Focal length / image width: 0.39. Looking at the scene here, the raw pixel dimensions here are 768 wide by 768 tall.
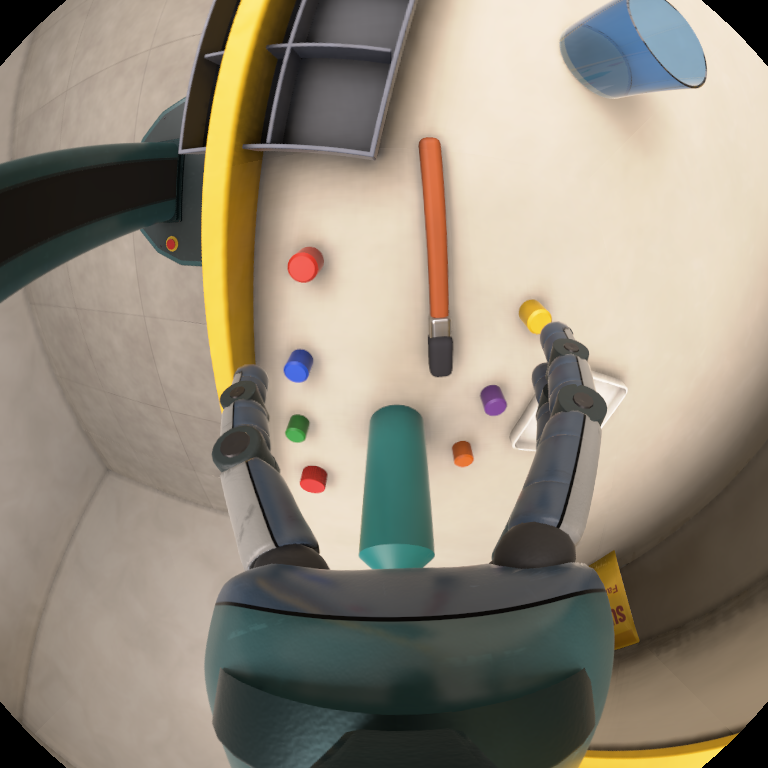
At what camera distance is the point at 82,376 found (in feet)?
4.21

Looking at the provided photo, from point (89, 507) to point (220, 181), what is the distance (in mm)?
3253

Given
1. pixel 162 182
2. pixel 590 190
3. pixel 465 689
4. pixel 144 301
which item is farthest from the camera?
pixel 144 301

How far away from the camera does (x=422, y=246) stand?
197 mm

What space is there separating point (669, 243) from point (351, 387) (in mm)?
342

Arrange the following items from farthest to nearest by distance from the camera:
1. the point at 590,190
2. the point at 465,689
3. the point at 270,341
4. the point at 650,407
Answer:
the point at 650,407 > the point at 270,341 > the point at 590,190 > the point at 465,689

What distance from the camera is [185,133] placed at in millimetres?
114

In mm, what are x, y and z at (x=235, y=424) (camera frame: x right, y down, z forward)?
(-47, 13, 87)

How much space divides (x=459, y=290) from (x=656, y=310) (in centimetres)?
21.7

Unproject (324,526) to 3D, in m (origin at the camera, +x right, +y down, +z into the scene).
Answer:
(-0.101, 0.242, 0.464)

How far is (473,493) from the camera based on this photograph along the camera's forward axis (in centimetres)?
38.8

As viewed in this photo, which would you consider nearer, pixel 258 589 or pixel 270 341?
pixel 258 589

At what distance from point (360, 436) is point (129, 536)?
108.71 inches

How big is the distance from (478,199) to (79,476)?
3.22 m

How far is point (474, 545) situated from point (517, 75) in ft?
2.19

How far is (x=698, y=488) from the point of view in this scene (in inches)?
18.73

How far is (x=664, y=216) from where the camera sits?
0.15 meters

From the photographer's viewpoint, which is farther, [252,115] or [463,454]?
[463,454]

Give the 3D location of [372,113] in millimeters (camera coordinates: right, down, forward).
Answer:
(-7, -169, 133)

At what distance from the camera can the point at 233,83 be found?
89mm

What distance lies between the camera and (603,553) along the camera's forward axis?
67.2 cm

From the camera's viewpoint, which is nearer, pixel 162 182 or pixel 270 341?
pixel 270 341

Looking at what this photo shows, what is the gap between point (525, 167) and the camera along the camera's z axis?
0.15 meters
